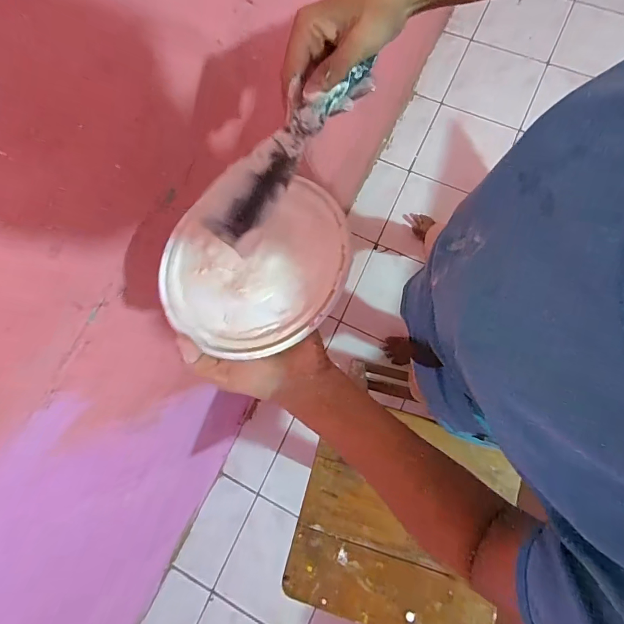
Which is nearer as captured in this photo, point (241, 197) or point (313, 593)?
point (241, 197)

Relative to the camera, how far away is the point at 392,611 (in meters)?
0.623

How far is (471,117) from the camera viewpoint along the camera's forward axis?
55.52 inches

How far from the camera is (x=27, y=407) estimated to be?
1.636 feet

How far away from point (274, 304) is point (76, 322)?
0.916 feet

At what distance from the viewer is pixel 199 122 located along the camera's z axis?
505 millimetres

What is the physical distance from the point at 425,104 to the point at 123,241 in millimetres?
1352

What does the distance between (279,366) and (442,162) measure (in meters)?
1.332

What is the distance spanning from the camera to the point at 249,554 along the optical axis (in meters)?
1.472

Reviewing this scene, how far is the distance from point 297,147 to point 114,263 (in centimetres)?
31.2

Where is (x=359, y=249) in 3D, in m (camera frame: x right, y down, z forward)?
(0.182, -0.241, 1.464)

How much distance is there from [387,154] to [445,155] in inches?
8.54

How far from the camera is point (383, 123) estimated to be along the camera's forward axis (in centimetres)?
161.3

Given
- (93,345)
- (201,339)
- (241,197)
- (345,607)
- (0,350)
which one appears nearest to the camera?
(241,197)

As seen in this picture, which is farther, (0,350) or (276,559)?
(276,559)

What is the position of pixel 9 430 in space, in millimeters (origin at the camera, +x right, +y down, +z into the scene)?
(-333, 125, 488)

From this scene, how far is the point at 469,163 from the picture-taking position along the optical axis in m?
1.392

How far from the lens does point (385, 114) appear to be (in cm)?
159.7

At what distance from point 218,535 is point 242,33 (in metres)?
1.456

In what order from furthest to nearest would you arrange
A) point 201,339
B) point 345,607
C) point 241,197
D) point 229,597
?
point 229,597, point 345,607, point 201,339, point 241,197

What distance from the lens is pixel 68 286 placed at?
0.461m

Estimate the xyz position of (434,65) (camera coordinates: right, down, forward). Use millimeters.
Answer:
(487, -979, 1444)

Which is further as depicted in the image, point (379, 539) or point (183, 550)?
point (183, 550)
